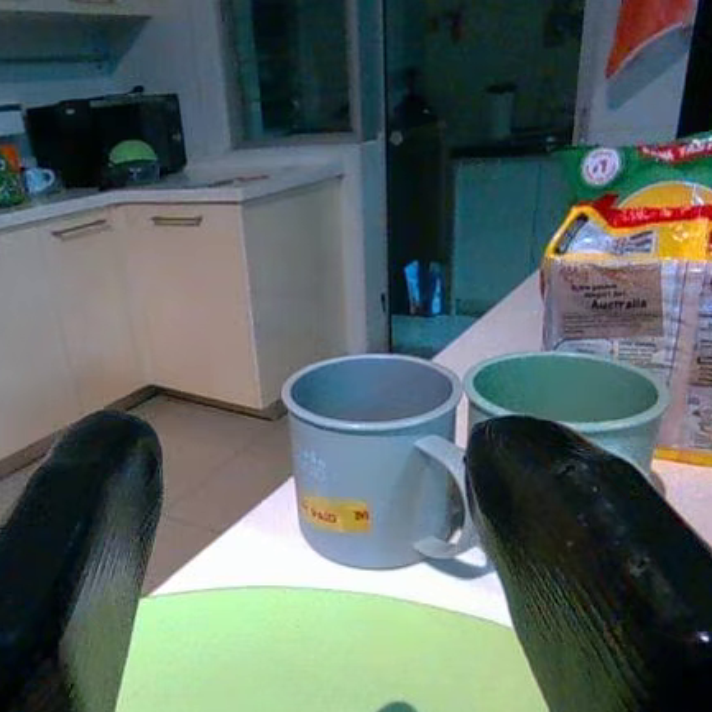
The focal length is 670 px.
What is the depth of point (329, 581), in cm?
31.2
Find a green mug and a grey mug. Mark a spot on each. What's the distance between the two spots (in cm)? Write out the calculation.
Green mug: at (569, 402), depth ≈ 32.8 cm
Grey mug: at (372, 457), depth ≈ 28.4 cm
Offset across the image ≈ 10.7 cm
Depth offset = 32.8 − 28.4 = 4.4 cm
Distance = √(offset across the image² + depth offset²) = √(10.7² + 4.4²) = 11.6 cm
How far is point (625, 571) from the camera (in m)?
0.063
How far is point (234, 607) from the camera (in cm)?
28.1
